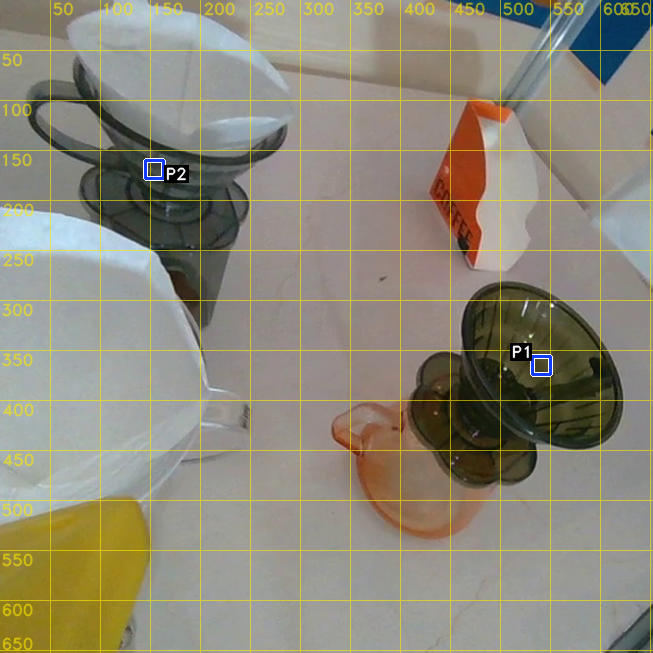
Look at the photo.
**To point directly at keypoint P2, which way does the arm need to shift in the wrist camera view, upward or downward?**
up

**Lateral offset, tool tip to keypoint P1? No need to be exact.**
right 84 mm

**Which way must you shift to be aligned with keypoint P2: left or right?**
left

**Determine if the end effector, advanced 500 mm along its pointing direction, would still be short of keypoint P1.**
no

